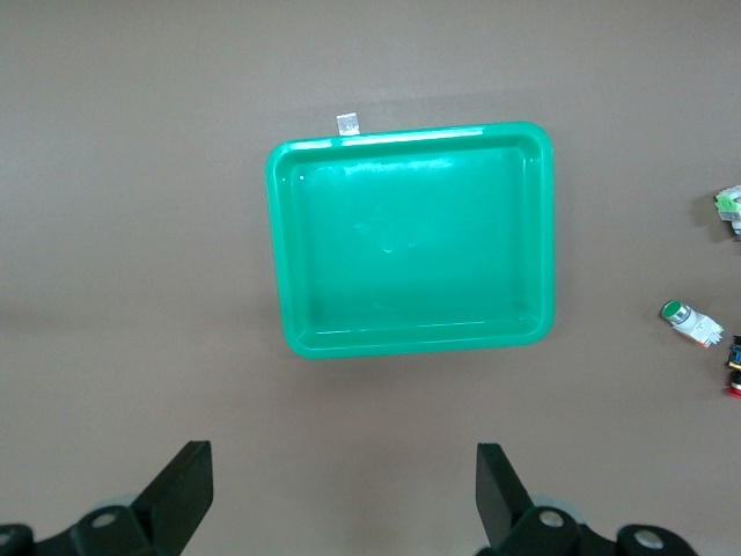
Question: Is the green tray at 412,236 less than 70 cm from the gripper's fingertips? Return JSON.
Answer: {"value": true}

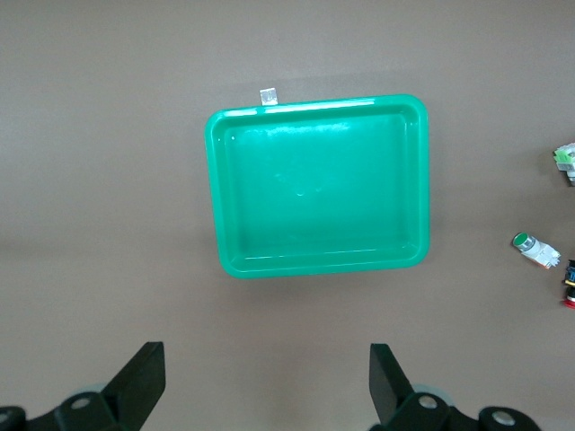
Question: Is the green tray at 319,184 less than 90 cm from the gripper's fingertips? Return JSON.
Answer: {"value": true}

